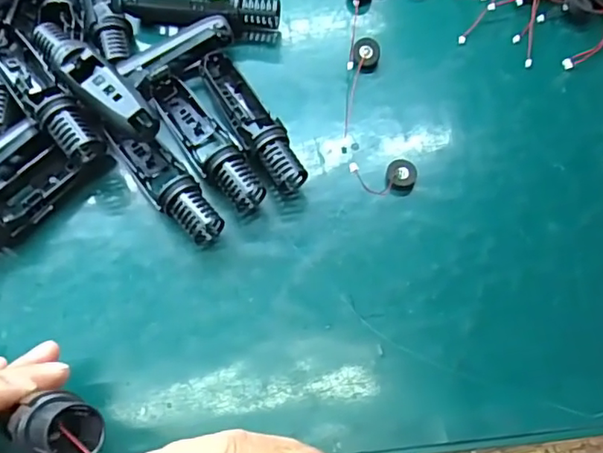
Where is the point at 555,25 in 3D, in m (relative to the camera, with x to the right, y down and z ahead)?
(0.201, -0.159, 0.449)

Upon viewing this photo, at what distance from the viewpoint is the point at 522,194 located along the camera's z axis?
0.392 m

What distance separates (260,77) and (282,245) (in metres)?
0.140

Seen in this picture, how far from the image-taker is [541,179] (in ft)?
1.301

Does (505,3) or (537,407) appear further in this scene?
(505,3)

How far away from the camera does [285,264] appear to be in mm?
375

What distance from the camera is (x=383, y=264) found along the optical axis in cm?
37.3

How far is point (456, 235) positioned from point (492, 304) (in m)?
0.051

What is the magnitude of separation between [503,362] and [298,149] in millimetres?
197

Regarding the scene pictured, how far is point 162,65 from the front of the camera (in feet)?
1.338

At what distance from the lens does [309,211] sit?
39.3cm

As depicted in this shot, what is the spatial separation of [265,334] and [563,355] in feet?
0.608

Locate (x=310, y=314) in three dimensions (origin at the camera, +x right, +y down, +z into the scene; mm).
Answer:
(6, 56, 360)

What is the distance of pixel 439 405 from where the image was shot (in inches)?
13.14

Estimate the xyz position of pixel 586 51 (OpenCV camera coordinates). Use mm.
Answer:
(219, -135, 436)

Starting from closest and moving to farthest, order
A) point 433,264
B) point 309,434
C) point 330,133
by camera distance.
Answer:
point 309,434 < point 433,264 < point 330,133

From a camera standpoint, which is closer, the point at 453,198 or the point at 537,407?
the point at 537,407

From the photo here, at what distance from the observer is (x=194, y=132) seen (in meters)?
0.411

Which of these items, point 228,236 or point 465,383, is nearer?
point 465,383

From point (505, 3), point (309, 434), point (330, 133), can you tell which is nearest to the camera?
point (309, 434)

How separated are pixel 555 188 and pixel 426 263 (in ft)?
0.355

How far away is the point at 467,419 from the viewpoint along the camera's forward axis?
0.331 meters

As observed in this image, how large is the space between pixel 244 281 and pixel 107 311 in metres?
0.089
